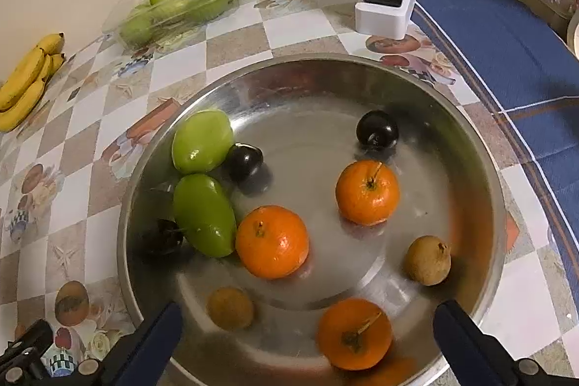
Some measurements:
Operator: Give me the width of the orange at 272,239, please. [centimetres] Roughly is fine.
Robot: 4
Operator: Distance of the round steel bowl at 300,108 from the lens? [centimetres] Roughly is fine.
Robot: 22
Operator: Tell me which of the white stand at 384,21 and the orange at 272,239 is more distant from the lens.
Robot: white stand
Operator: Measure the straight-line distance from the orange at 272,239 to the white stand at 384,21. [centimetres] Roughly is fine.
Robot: 23
